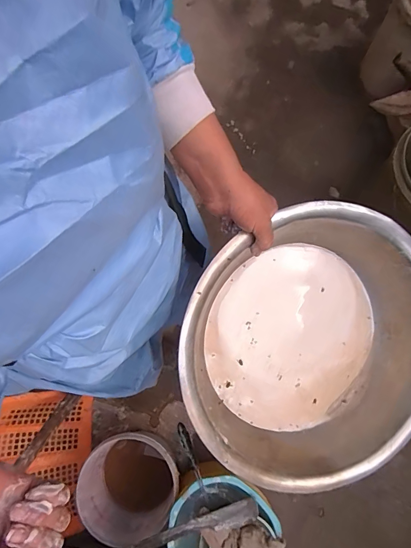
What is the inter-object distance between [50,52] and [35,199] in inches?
2.71

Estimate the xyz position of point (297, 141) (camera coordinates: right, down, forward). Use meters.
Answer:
(0.354, -0.510, 1.438)

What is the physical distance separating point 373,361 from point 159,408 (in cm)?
79.2

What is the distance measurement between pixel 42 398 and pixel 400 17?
5.346 feet

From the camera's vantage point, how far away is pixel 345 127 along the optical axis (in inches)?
54.85

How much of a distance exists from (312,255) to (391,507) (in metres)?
1.095

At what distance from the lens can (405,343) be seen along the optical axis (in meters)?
0.532

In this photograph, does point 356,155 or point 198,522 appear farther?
point 356,155

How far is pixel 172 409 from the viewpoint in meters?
1.165

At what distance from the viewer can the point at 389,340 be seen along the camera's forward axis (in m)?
0.551

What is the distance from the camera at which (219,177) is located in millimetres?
380

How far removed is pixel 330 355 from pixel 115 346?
32.5cm

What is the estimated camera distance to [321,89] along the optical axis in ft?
4.670

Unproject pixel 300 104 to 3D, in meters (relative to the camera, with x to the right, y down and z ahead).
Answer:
(0.359, -0.640, 1.424)

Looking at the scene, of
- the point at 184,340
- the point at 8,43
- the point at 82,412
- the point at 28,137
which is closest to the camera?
the point at 8,43

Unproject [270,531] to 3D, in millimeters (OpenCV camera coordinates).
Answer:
(156, 622, 849)

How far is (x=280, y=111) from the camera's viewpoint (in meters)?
1.441

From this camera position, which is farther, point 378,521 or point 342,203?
point 378,521

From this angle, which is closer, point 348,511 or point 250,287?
point 250,287

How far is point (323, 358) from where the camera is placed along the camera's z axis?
21.17 inches

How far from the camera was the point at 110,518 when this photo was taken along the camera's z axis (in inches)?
37.52

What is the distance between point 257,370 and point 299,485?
0.151 m

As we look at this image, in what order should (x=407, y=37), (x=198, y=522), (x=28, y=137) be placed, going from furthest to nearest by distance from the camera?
(x=407, y=37)
(x=198, y=522)
(x=28, y=137)
